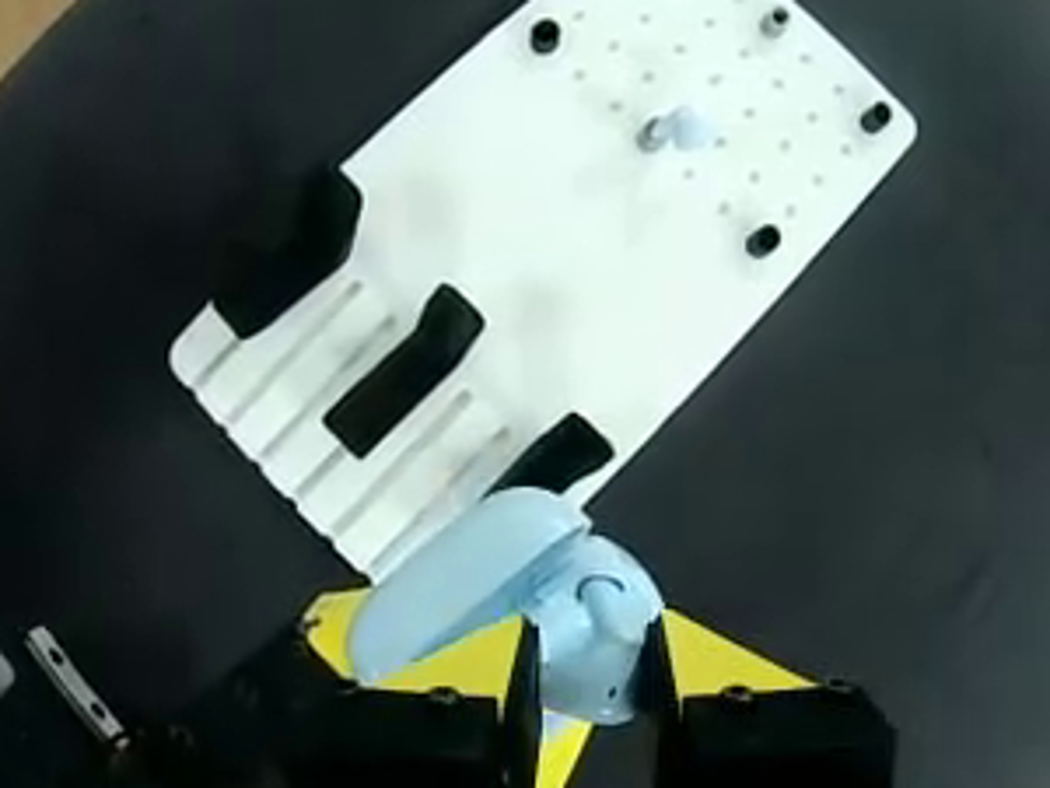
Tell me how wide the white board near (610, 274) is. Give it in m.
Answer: ~0.158 meters
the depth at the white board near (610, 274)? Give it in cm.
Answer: ~28.1 centimeters
